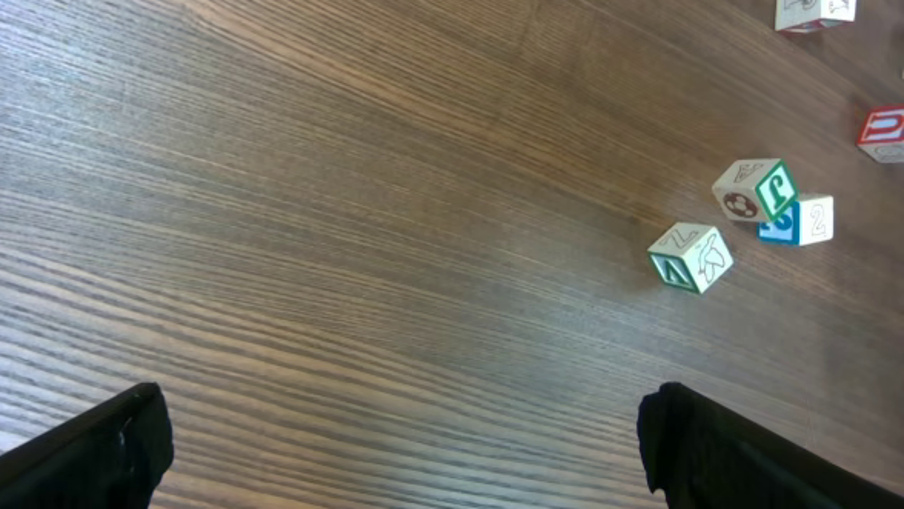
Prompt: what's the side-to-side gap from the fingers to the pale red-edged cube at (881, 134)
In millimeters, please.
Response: Right 339 millimeters

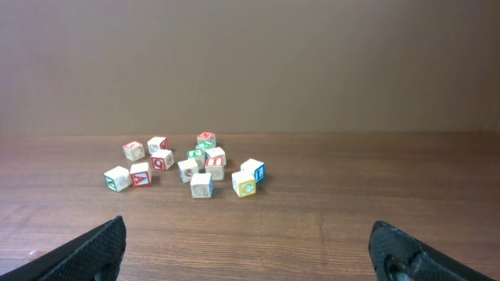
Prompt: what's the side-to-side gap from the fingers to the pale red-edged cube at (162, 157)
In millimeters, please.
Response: Left 167 millimeters

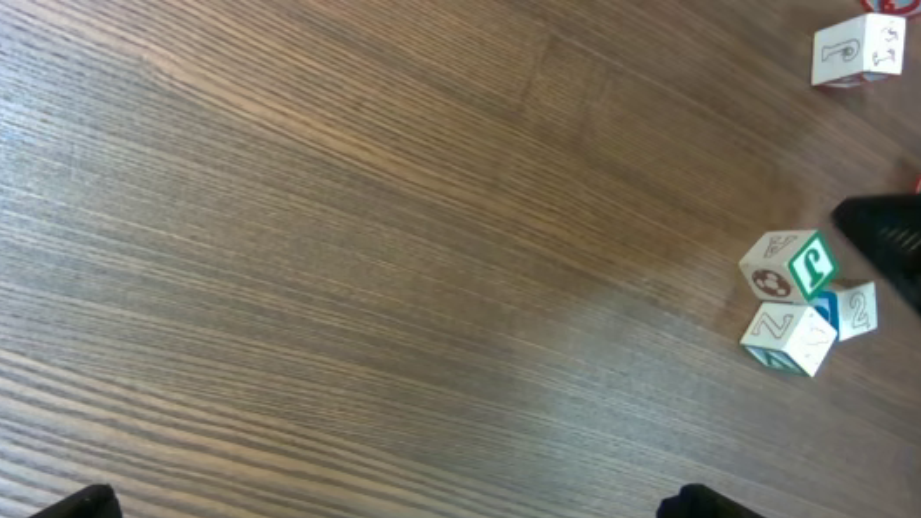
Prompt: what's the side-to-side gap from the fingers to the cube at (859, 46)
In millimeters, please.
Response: Right 252 millimeters

